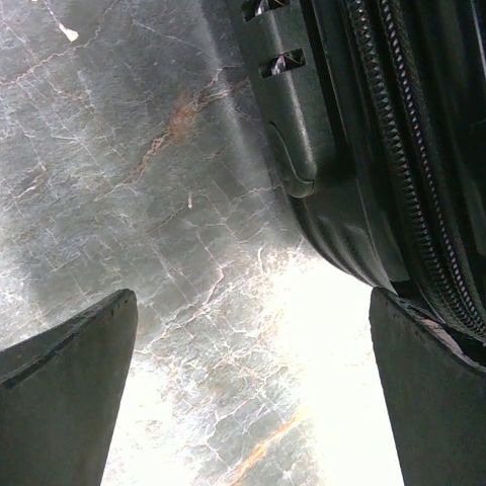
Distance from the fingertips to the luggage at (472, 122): 85 mm.
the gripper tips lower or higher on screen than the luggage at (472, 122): Lower.
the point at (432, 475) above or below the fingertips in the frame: Below.
